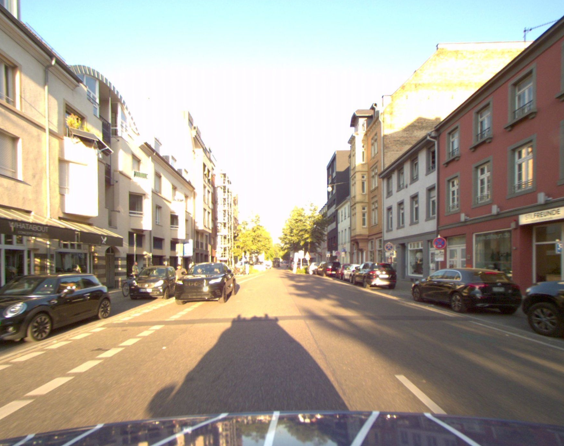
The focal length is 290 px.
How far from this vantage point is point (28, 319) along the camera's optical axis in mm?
5827

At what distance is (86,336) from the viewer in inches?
277

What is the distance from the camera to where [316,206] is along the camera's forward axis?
4303 centimetres

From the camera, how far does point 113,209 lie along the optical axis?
61.8 feet

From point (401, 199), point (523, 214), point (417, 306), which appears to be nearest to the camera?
point (417, 306)

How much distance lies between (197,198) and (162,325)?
99.2ft

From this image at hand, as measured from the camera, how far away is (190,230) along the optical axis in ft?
112

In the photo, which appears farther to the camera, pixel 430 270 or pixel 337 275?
pixel 337 275

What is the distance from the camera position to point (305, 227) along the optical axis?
4151 cm

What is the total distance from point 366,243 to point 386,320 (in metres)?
25.1

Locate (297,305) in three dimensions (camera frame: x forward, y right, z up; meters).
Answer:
(10.89, 0.57, -3.15)

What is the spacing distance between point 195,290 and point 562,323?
994 cm

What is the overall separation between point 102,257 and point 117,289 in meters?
2.76

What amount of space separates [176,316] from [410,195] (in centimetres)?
1955

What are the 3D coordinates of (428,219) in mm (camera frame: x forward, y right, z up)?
(19898, 9665, 145)

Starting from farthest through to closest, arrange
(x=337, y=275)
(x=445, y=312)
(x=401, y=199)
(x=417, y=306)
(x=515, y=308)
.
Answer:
1. (x=337, y=275)
2. (x=401, y=199)
3. (x=417, y=306)
4. (x=445, y=312)
5. (x=515, y=308)

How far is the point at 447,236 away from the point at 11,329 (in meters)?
19.4

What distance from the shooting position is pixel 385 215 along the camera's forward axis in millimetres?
27650

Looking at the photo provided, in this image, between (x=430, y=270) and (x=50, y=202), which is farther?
(x=430, y=270)

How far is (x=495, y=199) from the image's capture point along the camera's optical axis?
46.0 feet

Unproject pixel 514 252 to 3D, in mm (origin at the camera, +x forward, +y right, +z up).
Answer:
(12505, 9797, -1290)

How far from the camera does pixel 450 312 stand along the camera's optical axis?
9917 mm

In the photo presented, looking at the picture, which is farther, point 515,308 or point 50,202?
point 50,202
